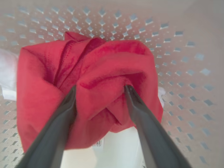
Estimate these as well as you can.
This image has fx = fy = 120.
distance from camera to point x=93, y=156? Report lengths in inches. 7.8 inches.
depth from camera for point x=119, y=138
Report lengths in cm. 18.4 centimeters.
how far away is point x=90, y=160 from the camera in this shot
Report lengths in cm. 20.1 centimeters.
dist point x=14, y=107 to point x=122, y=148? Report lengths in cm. 17.0 centimeters.
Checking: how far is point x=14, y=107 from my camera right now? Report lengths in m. 0.152 meters.
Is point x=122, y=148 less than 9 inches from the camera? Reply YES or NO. YES.
